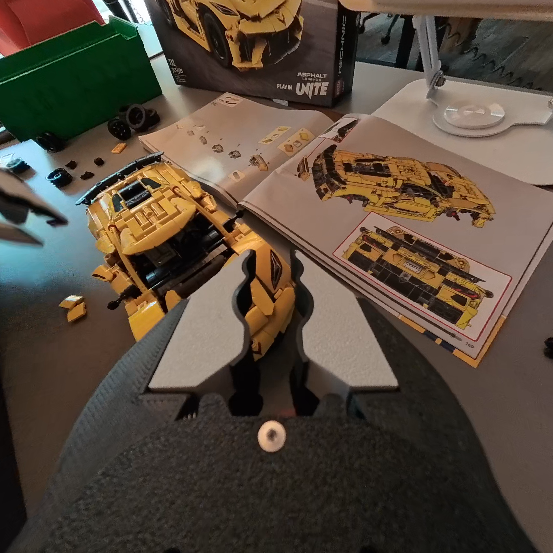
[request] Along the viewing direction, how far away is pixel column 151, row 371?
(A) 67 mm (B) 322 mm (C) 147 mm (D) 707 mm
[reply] A
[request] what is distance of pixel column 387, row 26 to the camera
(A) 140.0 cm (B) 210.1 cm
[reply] B
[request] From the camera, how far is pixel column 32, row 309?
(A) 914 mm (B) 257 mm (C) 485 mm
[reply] B
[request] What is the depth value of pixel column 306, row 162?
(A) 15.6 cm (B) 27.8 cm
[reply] B
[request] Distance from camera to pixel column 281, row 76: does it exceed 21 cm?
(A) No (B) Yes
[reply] B
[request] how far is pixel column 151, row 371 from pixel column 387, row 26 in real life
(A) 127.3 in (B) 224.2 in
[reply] A
